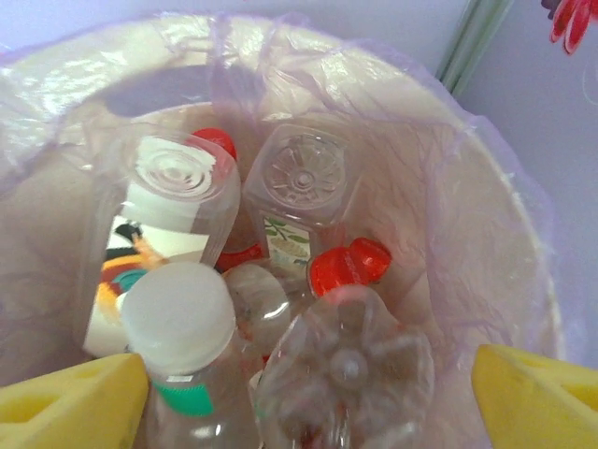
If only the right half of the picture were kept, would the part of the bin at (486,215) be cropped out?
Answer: No
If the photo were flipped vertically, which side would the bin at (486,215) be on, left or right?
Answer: Right
